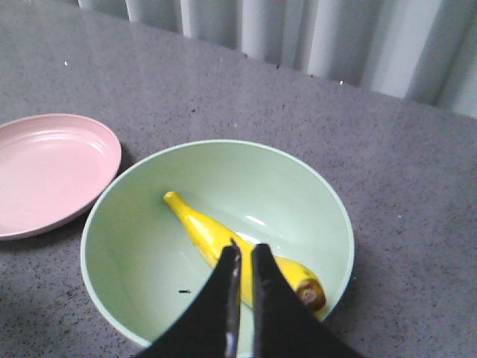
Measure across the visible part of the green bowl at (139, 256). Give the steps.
Physical size ~ 19.3 cm
Edge pixels: (81, 257), (348, 217)
Size in the image = sqrt((348 - 81)**2 + (257 - 217)**2) = 270 px
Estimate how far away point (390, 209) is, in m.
0.41
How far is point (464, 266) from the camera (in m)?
0.36
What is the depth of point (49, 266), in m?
0.35
